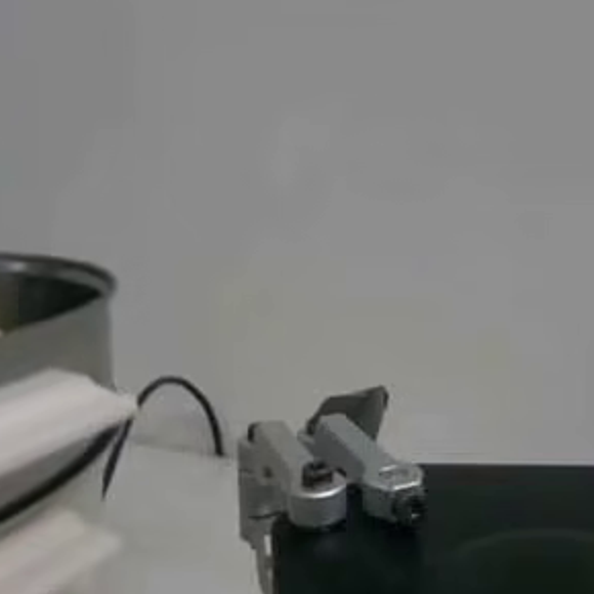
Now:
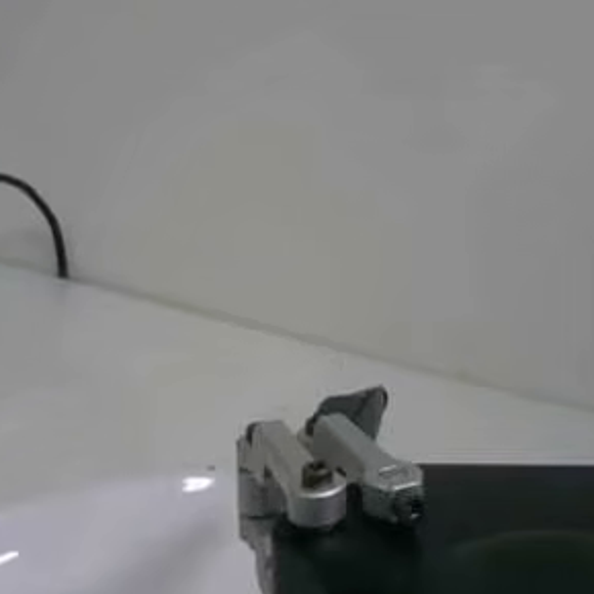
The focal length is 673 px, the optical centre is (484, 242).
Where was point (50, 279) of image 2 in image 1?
[208, 458]
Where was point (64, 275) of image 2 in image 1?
[220, 453]
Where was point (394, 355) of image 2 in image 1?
hidden
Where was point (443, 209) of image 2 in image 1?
[564, 363]
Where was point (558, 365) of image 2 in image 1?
out of view
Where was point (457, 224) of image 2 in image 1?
[579, 375]
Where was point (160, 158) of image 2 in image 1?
[297, 342]
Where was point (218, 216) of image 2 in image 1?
[354, 388]
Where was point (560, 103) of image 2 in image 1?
out of view
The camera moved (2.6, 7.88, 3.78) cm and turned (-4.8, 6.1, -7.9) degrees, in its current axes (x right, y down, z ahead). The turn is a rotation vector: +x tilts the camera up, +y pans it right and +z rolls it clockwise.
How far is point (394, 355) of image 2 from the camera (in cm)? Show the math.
In image 1: hidden, so can't triangulate
Depth ~ 53.6 cm
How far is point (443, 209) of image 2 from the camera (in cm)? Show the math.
In image 1: (564, 363)
Lens distortion: small
With the camera's turn undone = (564, 363) rotated by (4.8, -6.1, 7.9) degrees = (478, 310)
Shift in y = 310 - 209 = 101 px
Pixels from centre = 310 - 242 = 68 px
Depth = (focal length * move down - pixels from centre * move ahead) / shift = (673 * 7.88 - 68 * 3.78) / 101 = (5303.24 - 257.04) / 101 = 5046.2 / 101 = 50.0 cm
